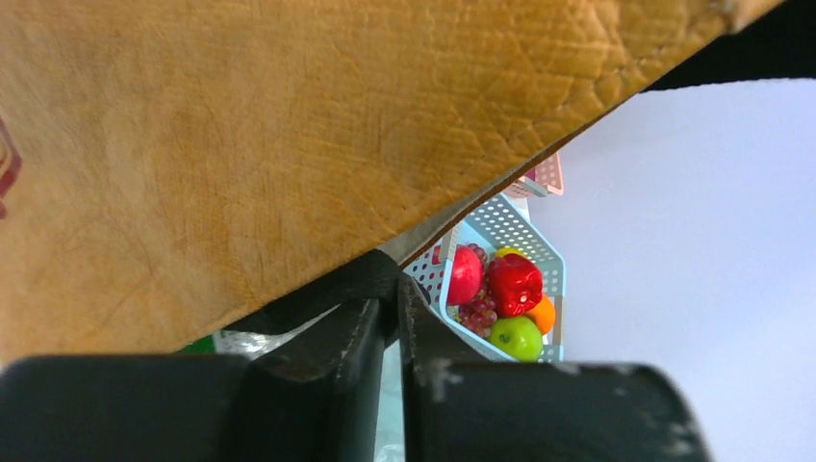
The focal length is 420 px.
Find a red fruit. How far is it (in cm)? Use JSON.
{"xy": [469, 269], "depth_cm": 50.2}
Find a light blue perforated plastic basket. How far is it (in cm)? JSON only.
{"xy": [494, 226], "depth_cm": 63.6}
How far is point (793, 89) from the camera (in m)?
0.592
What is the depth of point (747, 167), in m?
0.624
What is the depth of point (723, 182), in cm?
64.3
